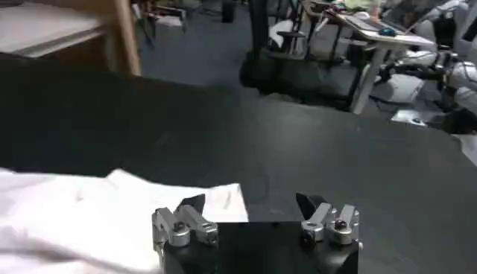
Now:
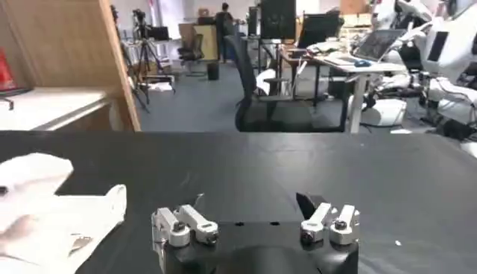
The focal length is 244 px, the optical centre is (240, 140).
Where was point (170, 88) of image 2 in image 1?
[180, 24]
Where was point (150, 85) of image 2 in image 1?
[158, 18]
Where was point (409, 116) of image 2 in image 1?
[423, 97]
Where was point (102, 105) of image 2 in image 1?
[97, 35]
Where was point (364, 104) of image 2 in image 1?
[379, 77]
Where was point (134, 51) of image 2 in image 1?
out of view
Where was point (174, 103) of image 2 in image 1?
[182, 42]
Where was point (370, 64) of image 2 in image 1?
[395, 34]
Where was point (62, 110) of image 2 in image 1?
[51, 35]
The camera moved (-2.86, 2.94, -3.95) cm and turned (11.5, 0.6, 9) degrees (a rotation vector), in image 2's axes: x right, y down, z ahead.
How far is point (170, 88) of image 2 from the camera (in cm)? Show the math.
In image 1: (180, 24)
Lens distortion: small
Without the rotation = (180, 24) rotated by (-11.5, -0.6, -9) degrees = (169, 89)
Disparity in x = 169 - 170 = -1 px, too small to triangulate
Estimated depth: about 460.4 cm
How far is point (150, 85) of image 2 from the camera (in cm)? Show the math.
In image 1: (158, 18)
Lens distortion: small
Without the rotation = (158, 18) rotated by (-11.5, -0.6, -9) degrees = (148, 87)
Disparity in x = 148 - 150 = -2 px, too small to triangulate
Estimated depth: about 458.3 cm
